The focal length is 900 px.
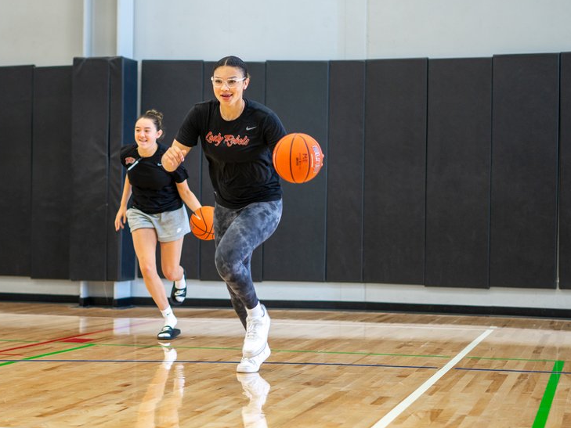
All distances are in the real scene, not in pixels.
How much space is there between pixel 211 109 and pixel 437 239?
4.71 m

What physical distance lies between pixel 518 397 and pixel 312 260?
504 centimetres

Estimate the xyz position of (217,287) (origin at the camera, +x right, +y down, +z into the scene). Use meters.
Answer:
(-0.73, 0.79, 9.65)

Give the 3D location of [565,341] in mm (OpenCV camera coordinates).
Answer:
(2163, 988, 7112)

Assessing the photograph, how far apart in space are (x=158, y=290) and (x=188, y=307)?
3.05m

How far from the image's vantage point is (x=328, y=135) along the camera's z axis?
9.48 m

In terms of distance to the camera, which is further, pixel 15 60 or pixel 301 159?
pixel 15 60

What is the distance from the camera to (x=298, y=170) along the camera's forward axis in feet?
15.2

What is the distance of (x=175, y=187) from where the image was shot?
6536 millimetres

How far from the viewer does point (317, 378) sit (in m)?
4.98

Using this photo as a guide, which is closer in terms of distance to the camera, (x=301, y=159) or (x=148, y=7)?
(x=301, y=159)

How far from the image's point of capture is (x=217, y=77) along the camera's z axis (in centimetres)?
485

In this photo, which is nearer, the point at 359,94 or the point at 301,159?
the point at 301,159

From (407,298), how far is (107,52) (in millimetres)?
4108

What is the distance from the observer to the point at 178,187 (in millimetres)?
6366

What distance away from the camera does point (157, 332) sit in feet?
23.7

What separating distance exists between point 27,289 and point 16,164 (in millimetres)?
1387

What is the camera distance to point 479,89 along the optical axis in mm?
9191

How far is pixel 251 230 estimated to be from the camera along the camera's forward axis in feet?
16.1

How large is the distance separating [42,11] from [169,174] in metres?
4.45

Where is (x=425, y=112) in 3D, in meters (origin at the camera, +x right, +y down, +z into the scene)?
(1.43, -1.04, 9.31)
